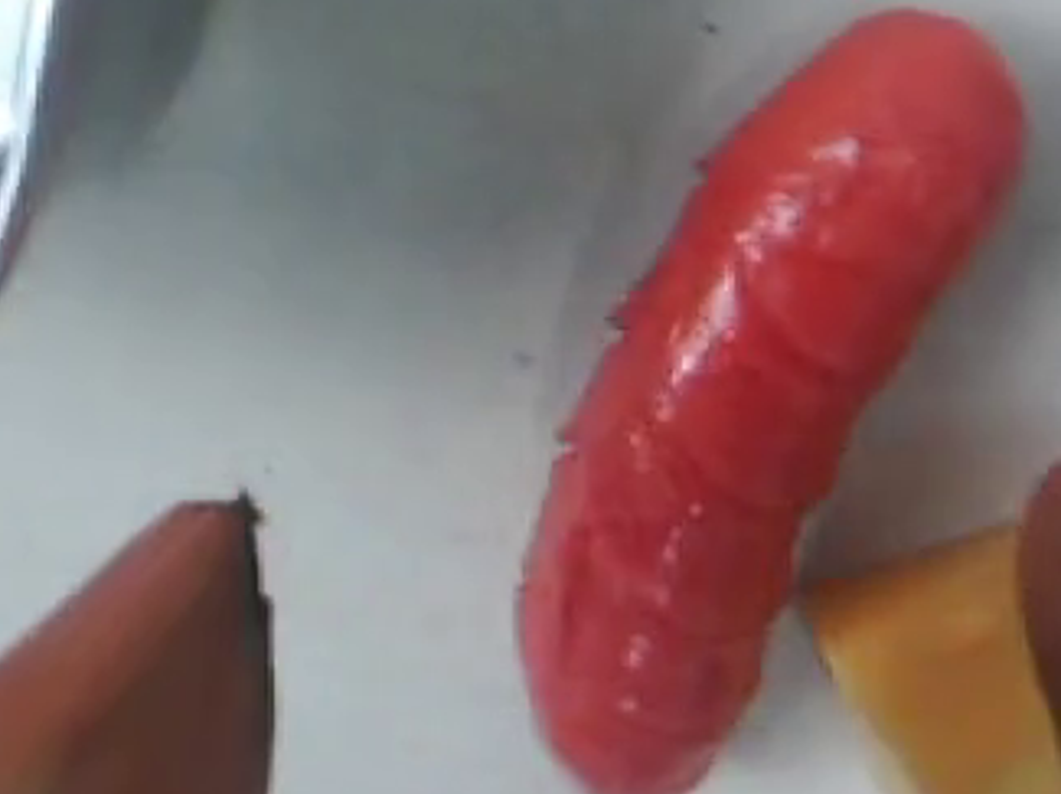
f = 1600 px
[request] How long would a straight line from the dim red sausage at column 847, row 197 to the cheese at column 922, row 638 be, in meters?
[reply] 0.049 m
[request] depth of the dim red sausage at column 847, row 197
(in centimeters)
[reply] 15.4 cm
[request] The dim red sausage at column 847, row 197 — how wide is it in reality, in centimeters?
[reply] 2.6 cm
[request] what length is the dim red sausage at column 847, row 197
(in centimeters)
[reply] 8.8 cm
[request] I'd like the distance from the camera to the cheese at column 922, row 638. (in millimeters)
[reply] 168 mm
